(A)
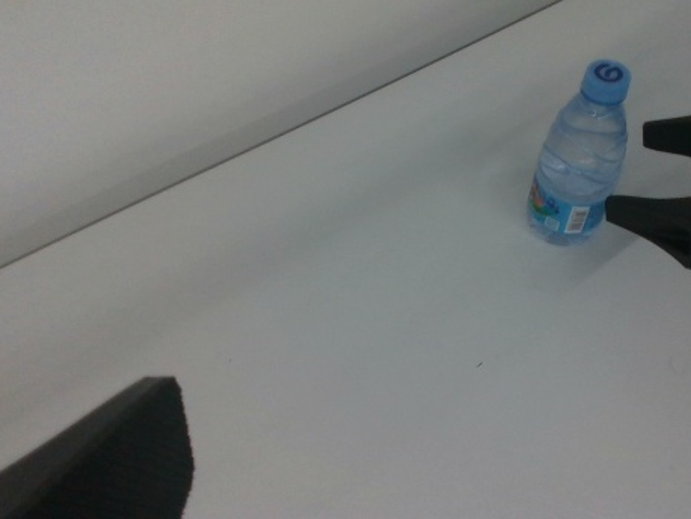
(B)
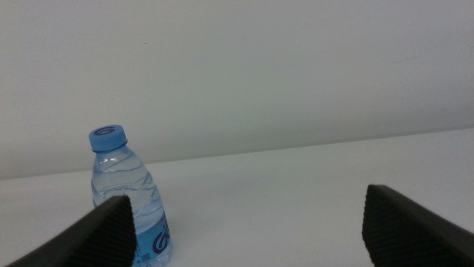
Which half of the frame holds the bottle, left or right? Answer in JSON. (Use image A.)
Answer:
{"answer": "right"}
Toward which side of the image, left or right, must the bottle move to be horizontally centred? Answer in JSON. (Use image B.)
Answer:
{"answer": "right"}
